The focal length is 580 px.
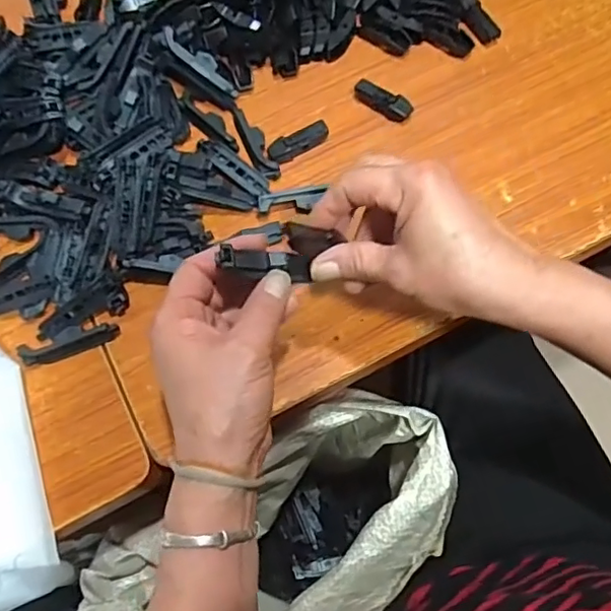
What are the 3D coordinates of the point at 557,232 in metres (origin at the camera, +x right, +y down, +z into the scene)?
(0.197, -0.056, 0.442)

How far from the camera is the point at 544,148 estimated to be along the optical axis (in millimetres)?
472

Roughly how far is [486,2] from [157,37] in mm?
295

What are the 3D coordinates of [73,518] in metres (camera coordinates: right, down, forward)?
(-0.162, 0.149, 0.405)

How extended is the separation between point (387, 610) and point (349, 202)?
13.10 inches

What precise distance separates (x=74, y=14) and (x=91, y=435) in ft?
1.29

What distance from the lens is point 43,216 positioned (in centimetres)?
47.0

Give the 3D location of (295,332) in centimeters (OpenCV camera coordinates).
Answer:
(-0.7, 2.1, 44.0)

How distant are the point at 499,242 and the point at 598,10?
34.8 cm

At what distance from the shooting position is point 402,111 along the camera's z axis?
0.49m

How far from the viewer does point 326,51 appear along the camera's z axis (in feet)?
1.70

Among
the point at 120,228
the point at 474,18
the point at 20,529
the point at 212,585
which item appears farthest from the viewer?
the point at 474,18

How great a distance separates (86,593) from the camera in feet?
1.70

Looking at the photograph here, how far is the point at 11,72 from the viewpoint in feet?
1.71

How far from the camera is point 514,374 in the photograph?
0.51 metres

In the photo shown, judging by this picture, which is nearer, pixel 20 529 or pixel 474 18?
pixel 20 529

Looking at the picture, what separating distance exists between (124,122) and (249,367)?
29.3 cm

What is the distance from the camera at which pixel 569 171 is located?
461mm

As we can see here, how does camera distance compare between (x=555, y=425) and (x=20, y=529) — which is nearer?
(x=20, y=529)

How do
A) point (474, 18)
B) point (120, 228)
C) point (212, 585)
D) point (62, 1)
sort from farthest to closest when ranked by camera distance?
point (62, 1)
point (474, 18)
point (120, 228)
point (212, 585)

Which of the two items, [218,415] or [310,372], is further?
[310,372]

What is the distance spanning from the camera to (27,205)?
18.57 inches

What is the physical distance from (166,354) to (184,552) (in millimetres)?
104
